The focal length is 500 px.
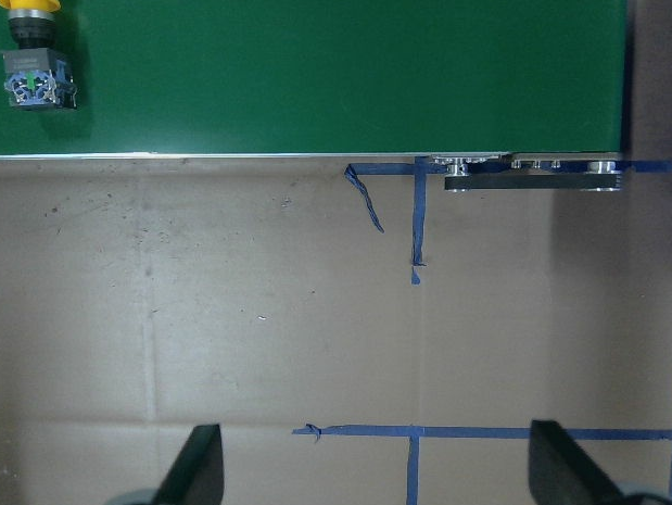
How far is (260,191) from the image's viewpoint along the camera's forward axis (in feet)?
1.451

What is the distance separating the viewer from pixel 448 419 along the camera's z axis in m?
0.462

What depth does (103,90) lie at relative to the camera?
0.371 meters

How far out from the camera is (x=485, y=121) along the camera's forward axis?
0.360 meters

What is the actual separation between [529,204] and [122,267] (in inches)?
14.38

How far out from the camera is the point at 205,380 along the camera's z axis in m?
0.467

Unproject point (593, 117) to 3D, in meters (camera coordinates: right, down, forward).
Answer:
(0.182, -0.096, 0.357)

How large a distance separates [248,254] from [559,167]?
0.863 feet

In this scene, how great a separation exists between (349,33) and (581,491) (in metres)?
0.326

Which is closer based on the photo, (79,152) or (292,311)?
(79,152)

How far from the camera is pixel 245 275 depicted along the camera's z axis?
453 mm

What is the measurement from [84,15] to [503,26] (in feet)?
0.989

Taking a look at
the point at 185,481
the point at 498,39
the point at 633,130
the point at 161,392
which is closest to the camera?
the point at 185,481

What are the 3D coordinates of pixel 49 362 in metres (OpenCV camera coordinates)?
(-0.269, 0.103, 0.471)

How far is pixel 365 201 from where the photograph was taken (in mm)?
440

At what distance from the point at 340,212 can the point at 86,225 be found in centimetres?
22.9

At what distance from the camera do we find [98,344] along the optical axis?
0.467 meters

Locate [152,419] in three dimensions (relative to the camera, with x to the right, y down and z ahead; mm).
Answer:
(-173, 158, 474)

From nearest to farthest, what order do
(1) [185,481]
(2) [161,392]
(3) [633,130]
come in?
(1) [185,481] → (3) [633,130] → (2) [161,392]

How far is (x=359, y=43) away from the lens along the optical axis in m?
0.359

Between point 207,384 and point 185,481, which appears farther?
point 207,384

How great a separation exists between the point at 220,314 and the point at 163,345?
0.205ft
